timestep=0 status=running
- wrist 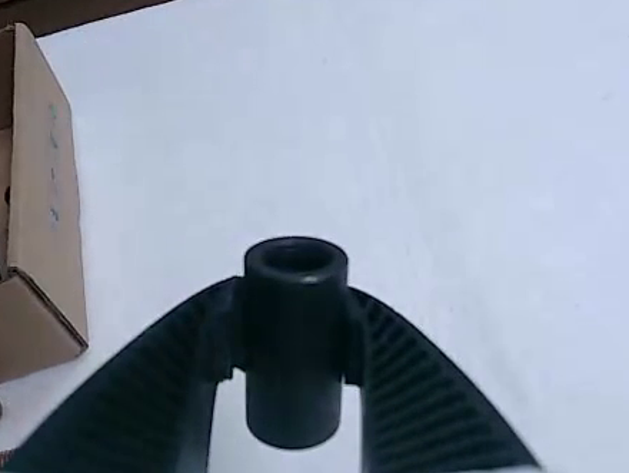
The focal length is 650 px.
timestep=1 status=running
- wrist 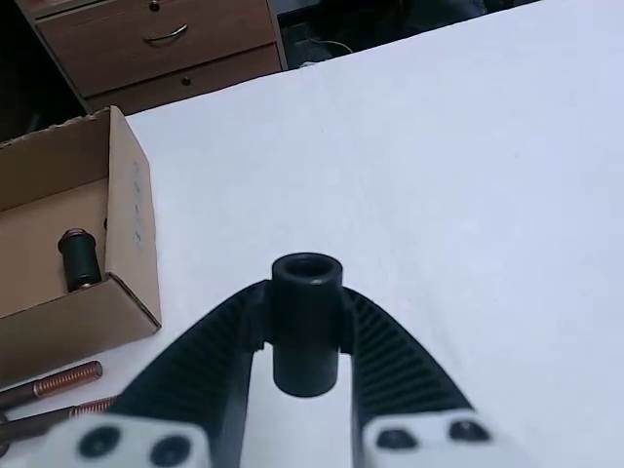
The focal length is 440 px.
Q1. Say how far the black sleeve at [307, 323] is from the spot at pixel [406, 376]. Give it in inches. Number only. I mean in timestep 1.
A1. 1.4

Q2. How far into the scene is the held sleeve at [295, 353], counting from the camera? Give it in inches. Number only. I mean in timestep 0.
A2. 4.8

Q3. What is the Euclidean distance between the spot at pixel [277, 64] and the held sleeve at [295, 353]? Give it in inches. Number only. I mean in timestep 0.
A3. 8.3

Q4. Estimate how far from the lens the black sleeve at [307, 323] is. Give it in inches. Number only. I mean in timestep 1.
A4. 4.8

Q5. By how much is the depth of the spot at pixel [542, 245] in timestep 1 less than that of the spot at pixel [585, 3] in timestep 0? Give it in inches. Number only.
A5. 3.0

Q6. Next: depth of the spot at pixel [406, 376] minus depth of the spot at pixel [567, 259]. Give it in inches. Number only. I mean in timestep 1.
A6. -4.6

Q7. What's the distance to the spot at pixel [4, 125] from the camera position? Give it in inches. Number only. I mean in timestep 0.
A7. 11.9

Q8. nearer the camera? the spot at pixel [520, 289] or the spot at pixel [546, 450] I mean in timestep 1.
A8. spot at pixel [546, 450]

